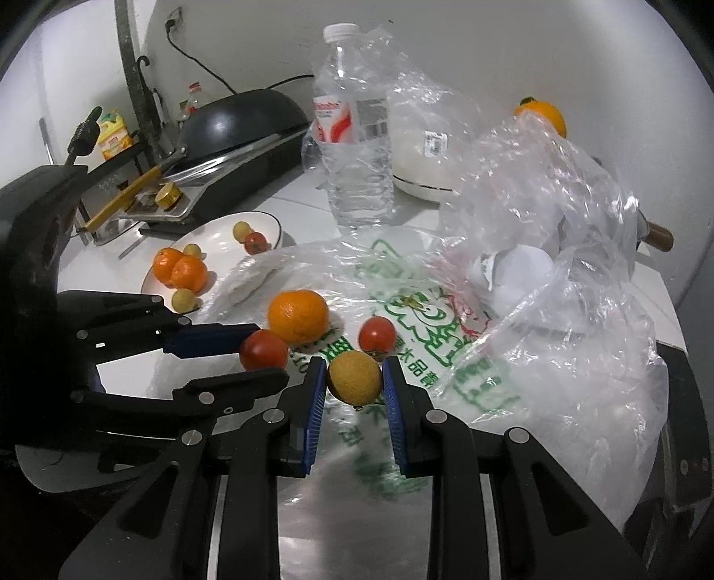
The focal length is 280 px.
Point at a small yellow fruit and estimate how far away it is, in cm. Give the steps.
Position in the image: (353, 373)
Edge pixels: (354, 350), (354, 406)
Size in the image = 406 - 350 = 56 px
Actual size ≈ 2.4 cm
Distance = focal length * actual size / size in the image = 280 * 2.4 / 56 = 12.0 cm
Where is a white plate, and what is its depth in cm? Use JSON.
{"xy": [222, 250], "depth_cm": 31.3}
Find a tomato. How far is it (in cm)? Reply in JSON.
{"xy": [263, 349], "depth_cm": 14.1}
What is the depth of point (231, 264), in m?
0.28
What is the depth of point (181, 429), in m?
0.08
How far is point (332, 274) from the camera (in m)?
0.23
